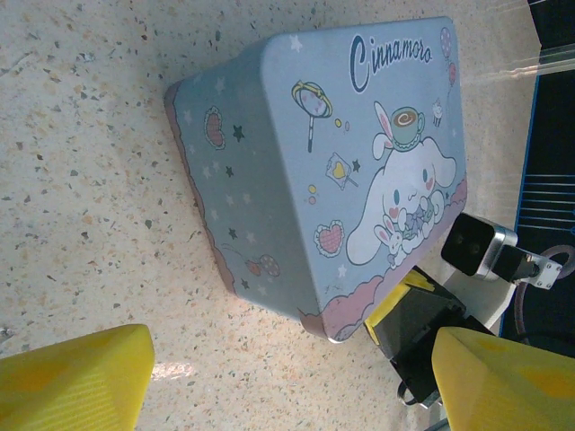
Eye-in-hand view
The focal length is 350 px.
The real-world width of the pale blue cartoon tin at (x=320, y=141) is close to 12.7 centimeters.
